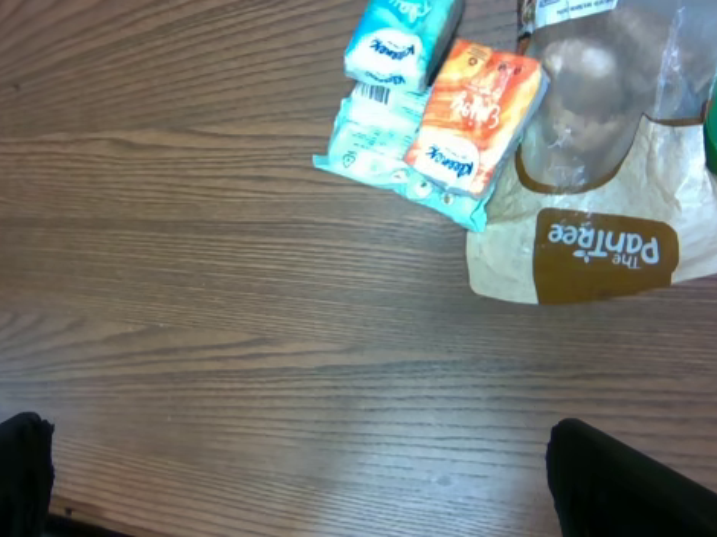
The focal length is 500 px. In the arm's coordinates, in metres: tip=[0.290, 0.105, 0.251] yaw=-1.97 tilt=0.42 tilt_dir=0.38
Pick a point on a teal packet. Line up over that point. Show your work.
Teal packet: pixel (382, 112)
Where the gripper would land: (428, 263)
Gap right in the image ≈ -0.030 m
Gap up in the image ≈ 0.098 m
Image right, in the arm's axes = (cos(yaw), sin(yaw)) = (cos(-1.97), sin(-1.97)) = (-0.389, -0.921)
Image up, in the arm's axes = (-sin(yaw), cos(yaw)) = (0.921, -0.389)
Move = gap right × image right + gap up × image up = -0.030 × (-0.389, -0.921) + 0.098 × (0.921, -0.389) = (0.102, -0.010) m
Target = tip + move = (0.290, 0.105) + (0.102, -0.010) = (0.392, 0.095) m
Distance to move = √(0.102² + (-0.010)²) = 0.102 m
Already lined up (within 0.02 m)? 0.102 ≥ 0.02, so no
